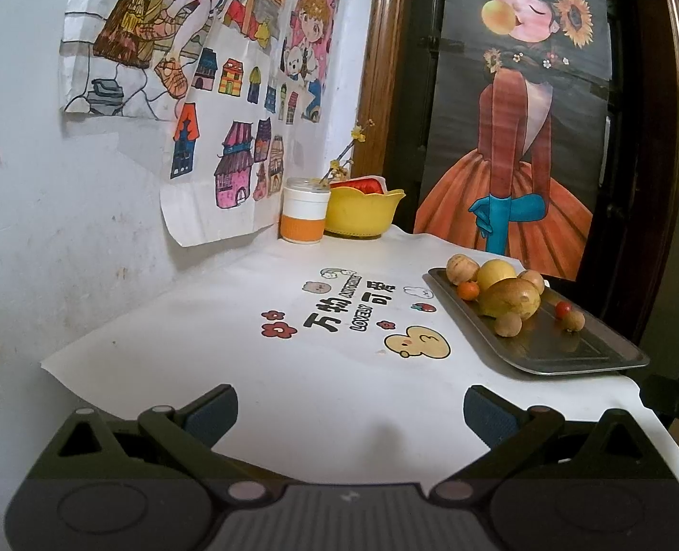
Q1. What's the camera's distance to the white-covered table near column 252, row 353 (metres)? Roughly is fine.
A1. About 0.26 m.

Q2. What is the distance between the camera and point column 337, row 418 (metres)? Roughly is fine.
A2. Roughly 0.20 m.

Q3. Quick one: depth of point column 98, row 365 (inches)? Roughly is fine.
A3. The camera is 8 in from point column 98, row 365.

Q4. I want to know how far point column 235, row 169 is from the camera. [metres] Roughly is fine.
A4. Point column 235, row 169 sits about 0.43 m away.

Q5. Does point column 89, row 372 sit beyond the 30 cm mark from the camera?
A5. no

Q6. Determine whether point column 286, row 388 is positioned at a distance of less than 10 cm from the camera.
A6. no

